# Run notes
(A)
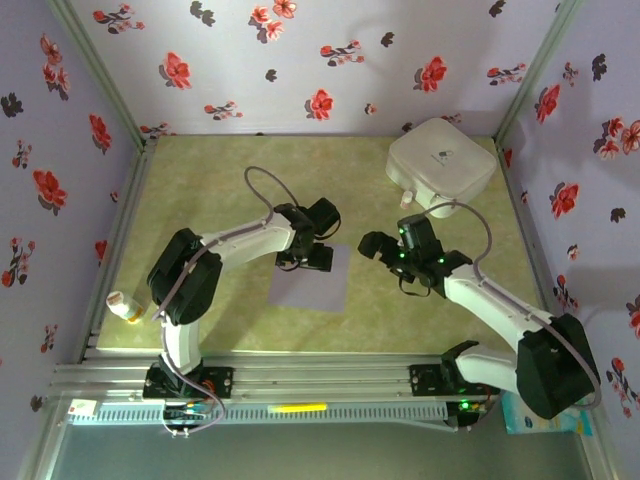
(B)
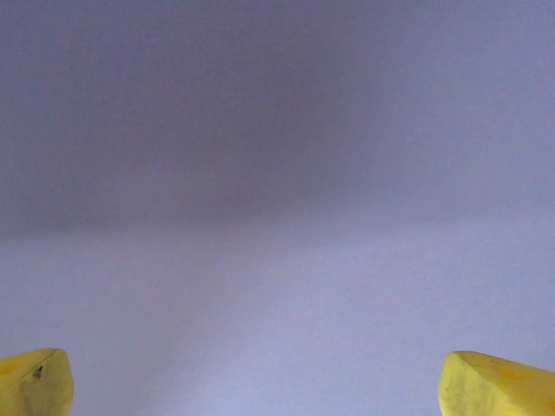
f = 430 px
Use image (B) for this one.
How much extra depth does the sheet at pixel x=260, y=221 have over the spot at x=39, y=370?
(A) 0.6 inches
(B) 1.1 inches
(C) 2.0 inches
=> C
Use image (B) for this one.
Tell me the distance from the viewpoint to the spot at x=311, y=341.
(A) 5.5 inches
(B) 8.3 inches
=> A
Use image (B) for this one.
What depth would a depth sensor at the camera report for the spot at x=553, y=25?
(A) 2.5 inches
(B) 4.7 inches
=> B
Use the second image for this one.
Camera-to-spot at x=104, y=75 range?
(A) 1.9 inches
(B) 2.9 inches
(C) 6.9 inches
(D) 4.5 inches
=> D
